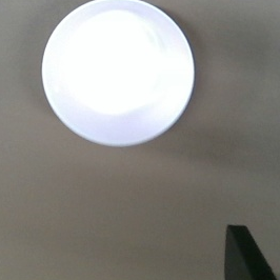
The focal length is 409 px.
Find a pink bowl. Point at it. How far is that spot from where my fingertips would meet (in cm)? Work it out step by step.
Where the fingertips would meet: at (106, 248), depth ≈ 16.4 cm
Pink bowl: at (119, 69), depth ≈ 34.6 cm
Ahead = object depth - fingertip depth = 34.6 - 16.4 = 18.2 cm
Right of the fingertips ≈ 0.0 cm
Down from the fingertips ≈ -8.3 cm
Total distance = √(ahead² + right² + down²) = √(18.2² + 0.0² + (-8.3)²) = 20.0 cm
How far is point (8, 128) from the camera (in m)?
0.375
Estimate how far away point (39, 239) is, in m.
0.404
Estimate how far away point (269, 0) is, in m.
0.346
